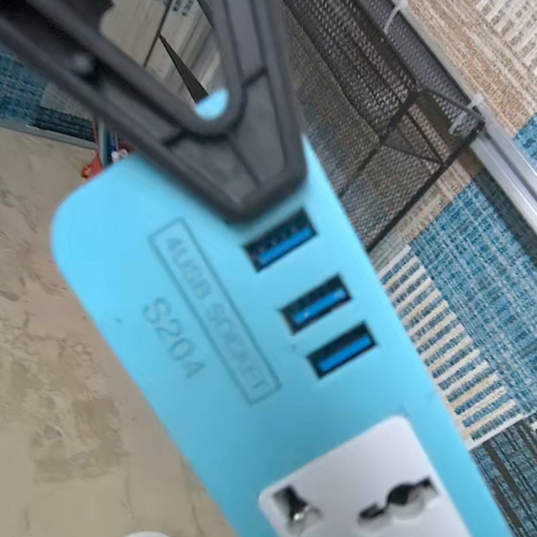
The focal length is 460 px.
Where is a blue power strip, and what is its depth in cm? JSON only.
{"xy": [249, 325], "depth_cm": 7.9}
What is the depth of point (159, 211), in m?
0.075
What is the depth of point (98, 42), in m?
0.067
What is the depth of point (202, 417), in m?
0.082
